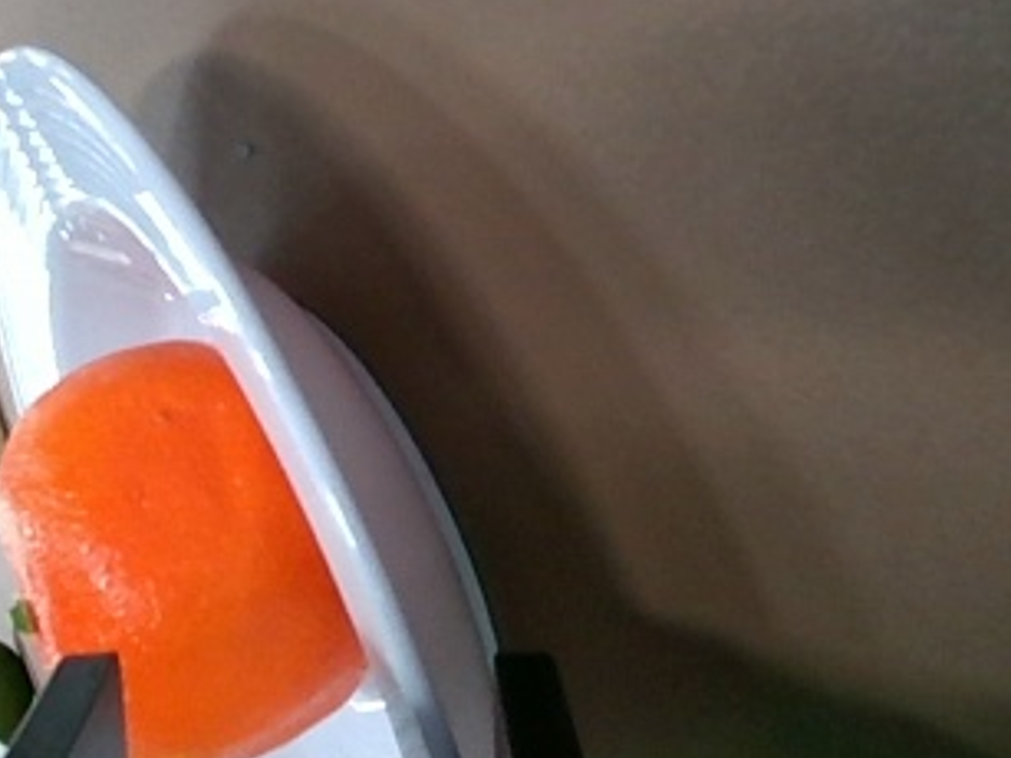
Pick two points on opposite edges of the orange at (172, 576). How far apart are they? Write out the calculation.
Actual size: about 6.7 cm
Opposite edges: (76, 370), (255, 752)
Apparent size = sqrt((255 - 76)^2 + (752 - 370)^2) = 422 px
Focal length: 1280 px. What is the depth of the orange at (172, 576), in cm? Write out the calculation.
Depth = focal length * actual size / apparent size = 1280 * 6.7 / 422 = 20.3 cm
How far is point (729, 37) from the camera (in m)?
0.117
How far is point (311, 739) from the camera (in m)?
0.271
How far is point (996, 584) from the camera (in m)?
0.108
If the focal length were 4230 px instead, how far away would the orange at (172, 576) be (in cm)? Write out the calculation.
Depth = focal length * actual size / apparent size = 4230 * 6.7 / 422 = 67.2 cm
